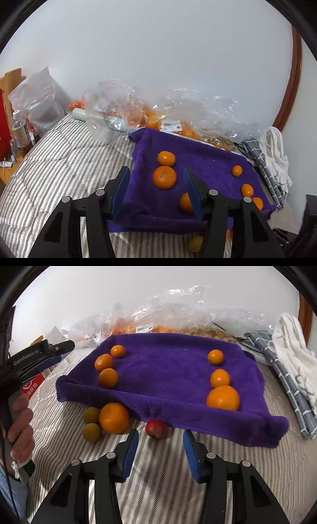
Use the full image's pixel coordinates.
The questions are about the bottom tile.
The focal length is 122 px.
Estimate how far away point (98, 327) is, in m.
0.326
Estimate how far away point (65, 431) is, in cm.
14.9
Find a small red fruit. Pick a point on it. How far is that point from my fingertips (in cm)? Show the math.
Where the fingertips would meet: pixel (161, 434), depth ≈ 12.9 cm
Small red fruit: pixel (155, 428), depth ≈ 13.0 cm
Forward = object depth − fingertip depth = 13.0 − 12.9 = 0.1 cm
Right of the fingertips ≈ -0.7 cm
Down from the fingertips ≈ -0.7 cm
Total distance = √(forward² + right² + down²) = √(0.1² + (-0.7)² + (-0.7)²) = 1.0 cm
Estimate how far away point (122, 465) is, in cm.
6.9
